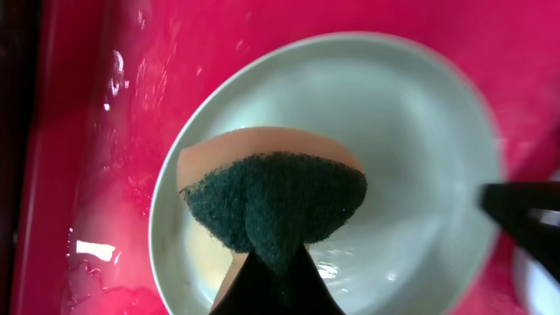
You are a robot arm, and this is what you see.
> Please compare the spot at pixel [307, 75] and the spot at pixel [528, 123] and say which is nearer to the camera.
The spot at pixel [307, 75]
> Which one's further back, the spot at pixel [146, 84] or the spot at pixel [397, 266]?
The spot at pixel [397, 266]
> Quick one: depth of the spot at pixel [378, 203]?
0.166 metres
